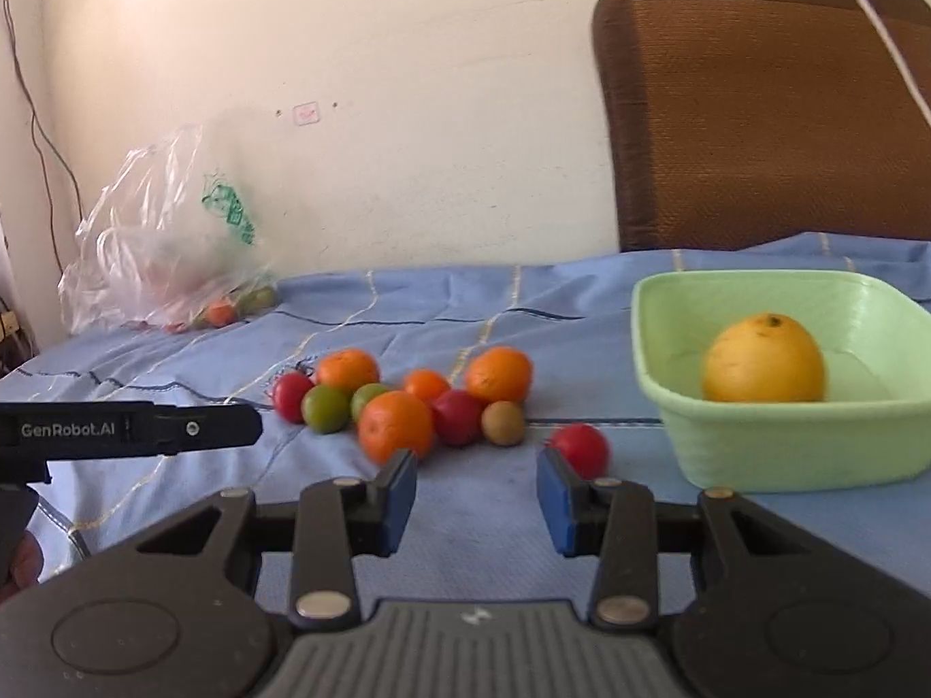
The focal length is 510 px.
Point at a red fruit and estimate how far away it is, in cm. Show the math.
Position in the image: (580, 445)
Edges: (561, 428), (607, 470)
Apparent size = √((607 − 561)² + (470 − 428)²) = 62 px
True size ≈ 2.6 cm
Depth = focal length × true size ÷ apparent size = 510 × 2.6 ÷ 62 = 21.4 cm
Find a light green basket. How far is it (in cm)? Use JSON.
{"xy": [906, 380], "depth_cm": 20.4}
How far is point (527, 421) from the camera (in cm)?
26.8
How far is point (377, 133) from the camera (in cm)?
48.9
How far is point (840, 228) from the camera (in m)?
0.374
